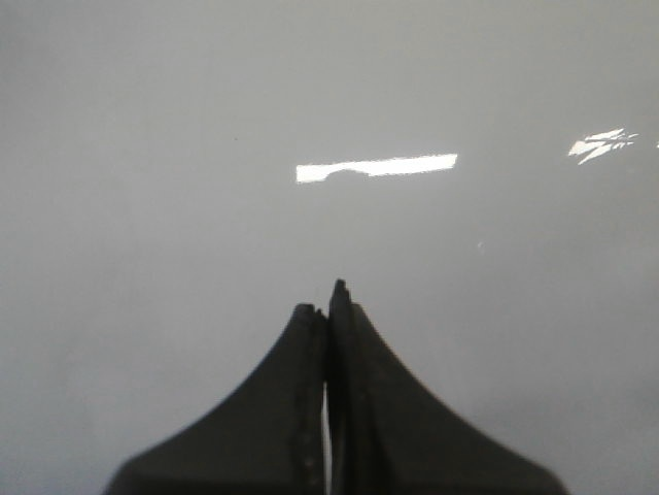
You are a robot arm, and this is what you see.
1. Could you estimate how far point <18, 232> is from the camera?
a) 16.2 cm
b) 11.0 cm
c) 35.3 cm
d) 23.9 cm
c
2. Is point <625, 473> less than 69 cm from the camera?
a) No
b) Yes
b
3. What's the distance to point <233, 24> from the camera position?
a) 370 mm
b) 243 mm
a
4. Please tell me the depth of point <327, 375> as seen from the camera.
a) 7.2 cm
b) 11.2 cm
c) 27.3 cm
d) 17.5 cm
b
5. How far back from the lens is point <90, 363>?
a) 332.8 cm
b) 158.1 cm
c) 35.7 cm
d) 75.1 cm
c
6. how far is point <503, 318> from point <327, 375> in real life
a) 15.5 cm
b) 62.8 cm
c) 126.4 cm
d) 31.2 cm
d
